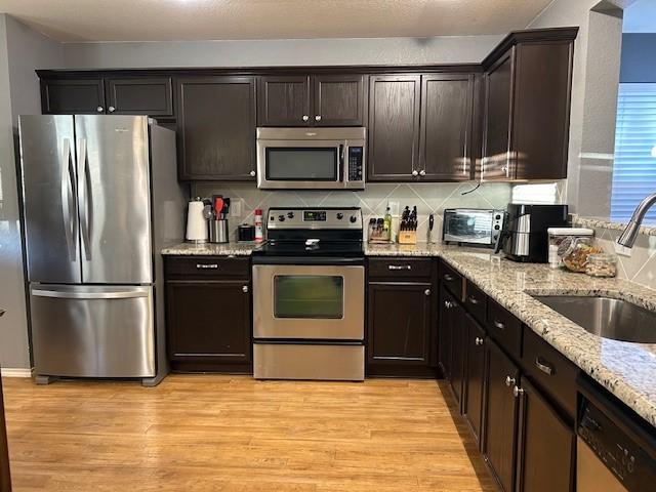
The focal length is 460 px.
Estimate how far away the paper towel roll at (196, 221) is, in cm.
348.2
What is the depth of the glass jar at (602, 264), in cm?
213.9
